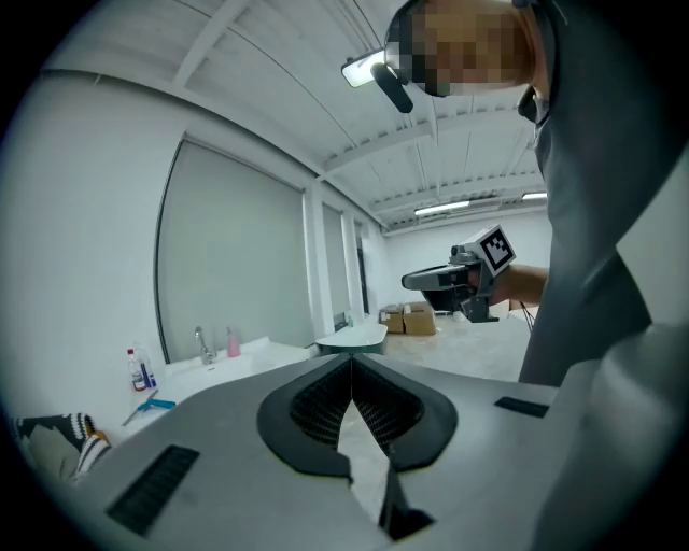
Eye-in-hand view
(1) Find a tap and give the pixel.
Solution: <199, 344>
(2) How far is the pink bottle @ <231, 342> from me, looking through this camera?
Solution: 0.91 meters
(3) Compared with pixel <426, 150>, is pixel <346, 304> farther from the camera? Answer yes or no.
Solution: yes
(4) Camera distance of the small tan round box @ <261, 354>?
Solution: can't see any small tan round box
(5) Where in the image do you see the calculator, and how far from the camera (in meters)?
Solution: no calculator in this image
